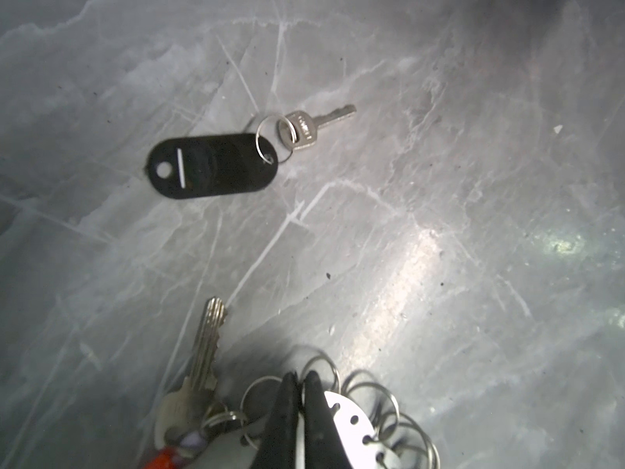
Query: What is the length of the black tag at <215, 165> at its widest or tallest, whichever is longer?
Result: roughly 0.049 meters
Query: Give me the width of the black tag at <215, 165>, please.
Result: roughly 0.022 meters
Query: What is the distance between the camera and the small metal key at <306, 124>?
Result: roughly 0.110 meters
